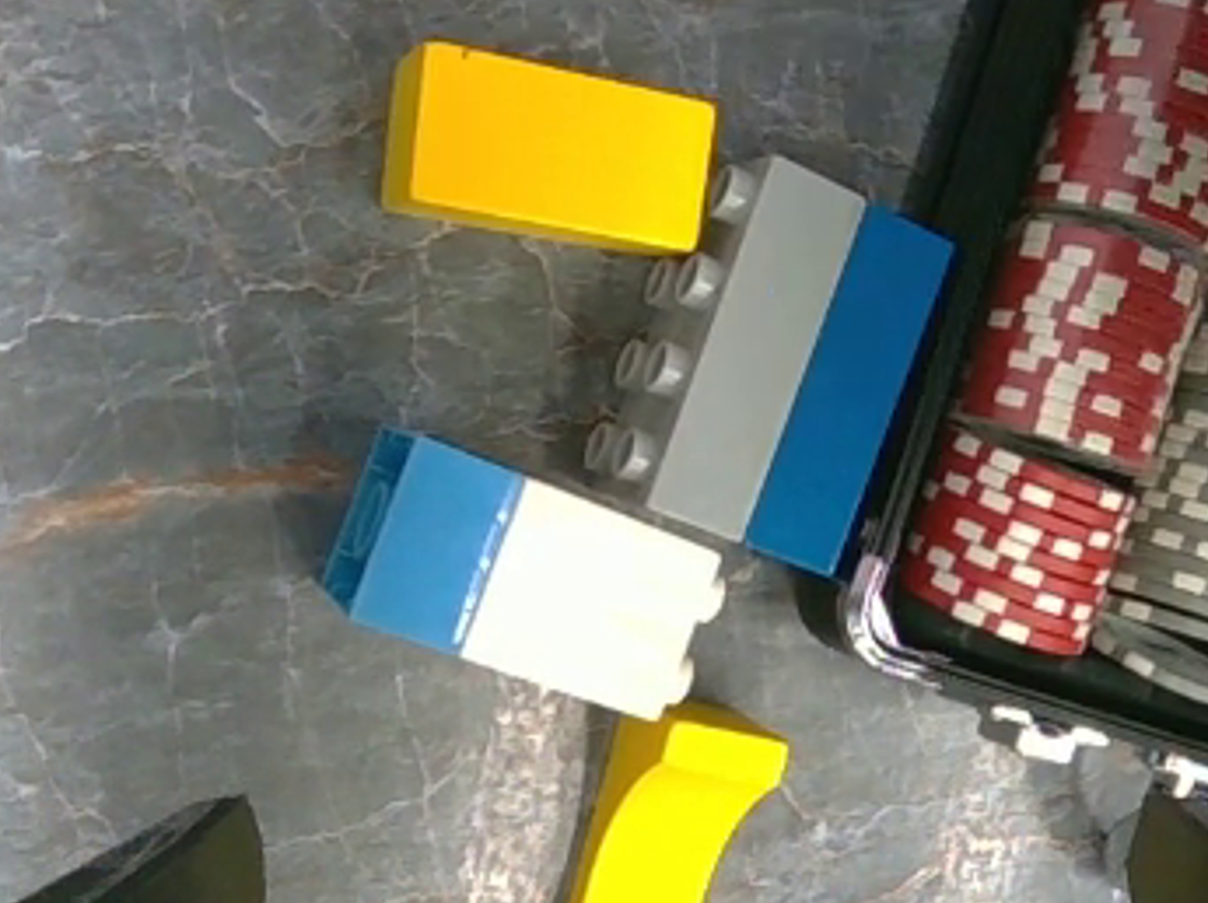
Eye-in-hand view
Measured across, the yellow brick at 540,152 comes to 0.026 m.
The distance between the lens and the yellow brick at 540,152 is 0.245 m.
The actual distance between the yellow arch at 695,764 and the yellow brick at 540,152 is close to 0.111 m.
